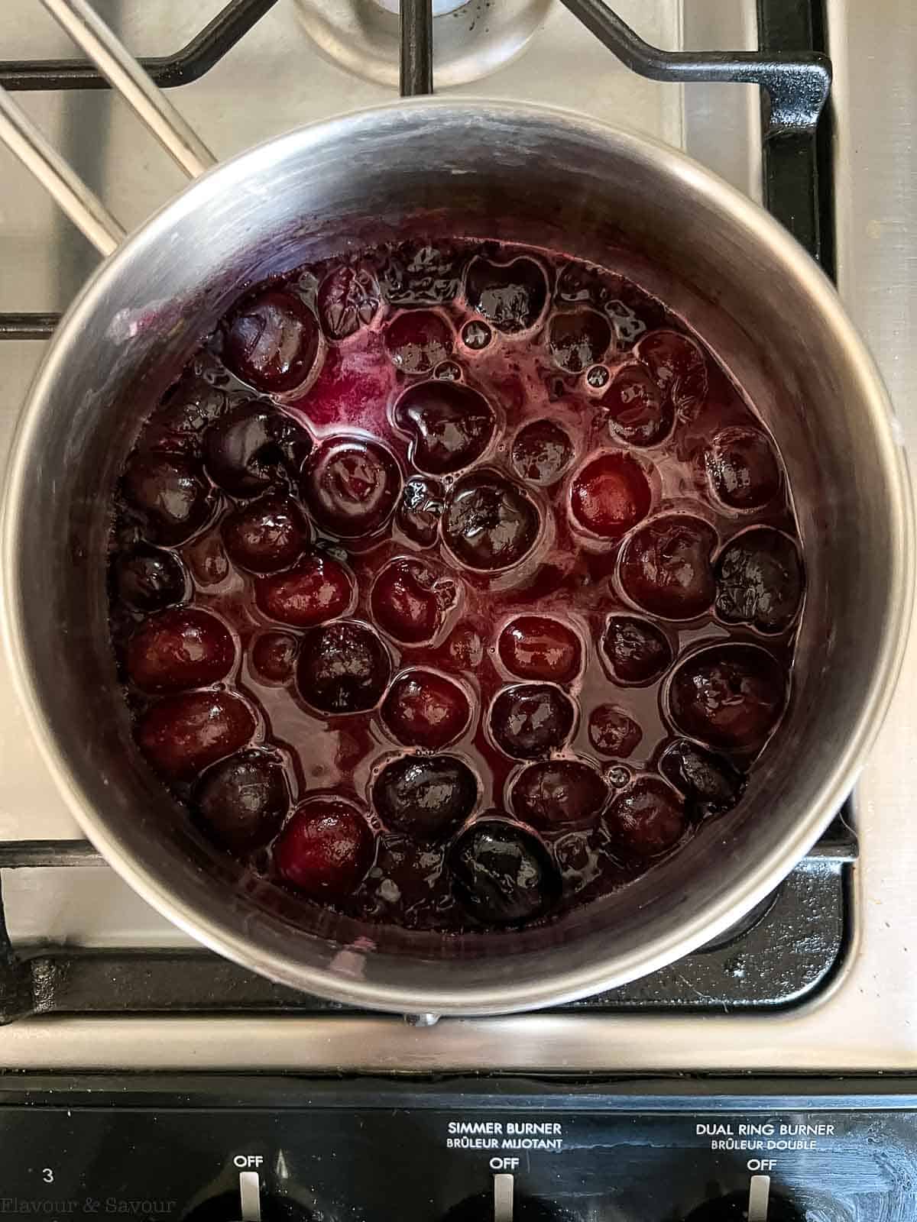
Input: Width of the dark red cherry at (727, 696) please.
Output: Looks like 2.4 centimeters.
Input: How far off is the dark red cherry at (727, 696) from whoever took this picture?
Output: The depth is 33.7 centimeters.
